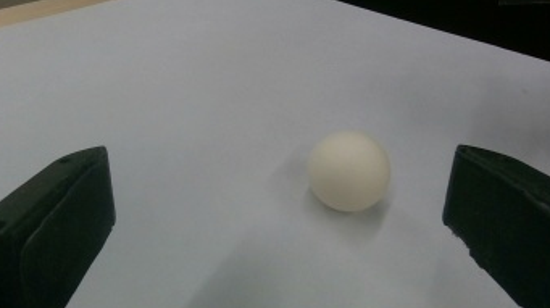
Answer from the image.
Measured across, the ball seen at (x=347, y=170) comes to 1.6 inches.
